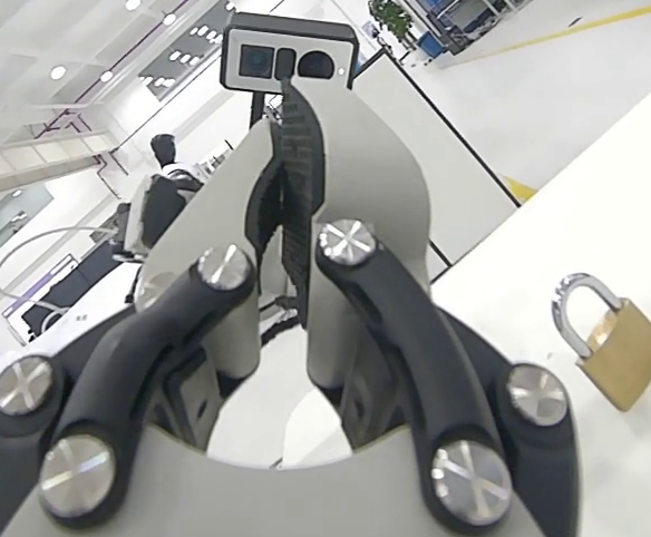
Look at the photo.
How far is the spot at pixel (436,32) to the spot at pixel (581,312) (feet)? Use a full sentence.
The direct distance between the spot at pixel (436,32) and the spot at pixel (581,312) works out to 20.2 ft.
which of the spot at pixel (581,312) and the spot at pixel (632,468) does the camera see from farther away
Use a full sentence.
Between the spot at pixel (581,312) and the spot at pixel (632,468), the object deeper in the scene is the spot at pixel (581,312).
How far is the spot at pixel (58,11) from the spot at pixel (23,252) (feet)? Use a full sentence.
The spot at pixel (23,252) lies at a distance from the spot at pixel (58,11) of about 8.8 ft.
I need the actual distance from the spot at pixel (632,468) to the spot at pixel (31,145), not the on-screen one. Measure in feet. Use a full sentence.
In the real scene, the spot at pixel (632,468) and the spot at pixel (31,145) are separated by 22.0 ft, point to point.
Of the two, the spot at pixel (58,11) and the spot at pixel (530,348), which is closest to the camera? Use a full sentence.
The nearer to the camera, of the spot at pixel (58,11) and the spot at pixel (530,348), is the spot at pixel (530,348).
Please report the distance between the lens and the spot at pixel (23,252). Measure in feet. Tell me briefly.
The spot at pixel (23,252) sits 18.5 ft from the camera.
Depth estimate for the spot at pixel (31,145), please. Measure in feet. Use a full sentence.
From the lens, the spot at pixel (31,145) is about 18.9 ft away.
